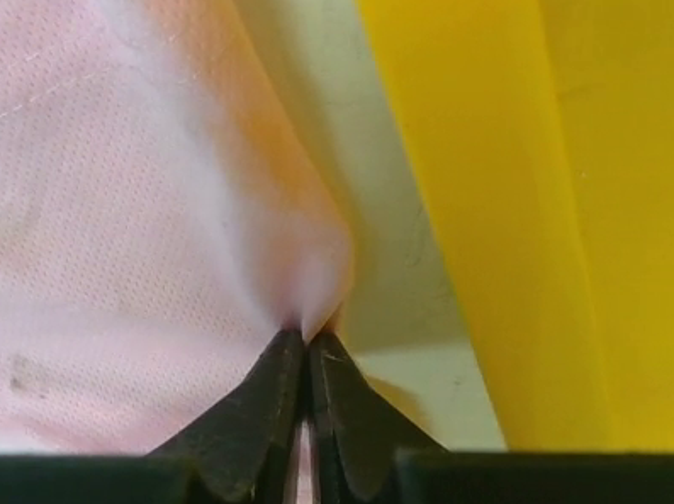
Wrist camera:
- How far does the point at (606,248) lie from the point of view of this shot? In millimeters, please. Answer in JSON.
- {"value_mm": 137}
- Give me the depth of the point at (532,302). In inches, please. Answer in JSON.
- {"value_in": 5.7}
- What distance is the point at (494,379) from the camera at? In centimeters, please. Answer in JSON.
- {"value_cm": 16.0}
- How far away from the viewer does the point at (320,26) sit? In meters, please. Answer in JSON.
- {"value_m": 0.111}
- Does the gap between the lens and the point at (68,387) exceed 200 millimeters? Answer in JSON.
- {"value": false}
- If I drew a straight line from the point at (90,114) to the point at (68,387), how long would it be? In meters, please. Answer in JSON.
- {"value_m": 0.069}
